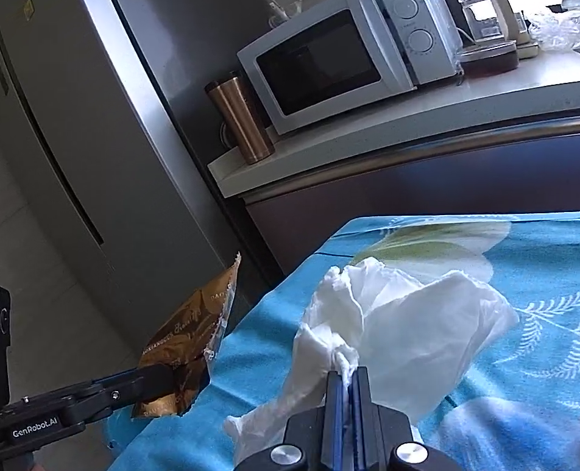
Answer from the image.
**How much depth separates the spot at [292, 301] from the spot at [227, 175]? A rough figure will do.**
0.43 meters

**Is the distance from the camera to the spot at [166, 58] smaller than the distance from the camera to the spot at [55, 368]? True or false?**
true

**So how far away from us is the spot at [340, 401] in this picture? A rough figure will do.**
0.09 meters

**Identify the one closer to the camera: the spot at [432, 353] or the spot at [270, 42].**
the spot at [432, 353]

**What is the distance between the spot at [432, 353] and the spot at [227, 175], measured point to point? A rough figure will do.**
0.73 meters

**Give the 3D distance separating the spot at [55, 368] and the spot at [292, 301]. A rough figure will do.**
1.35 meters

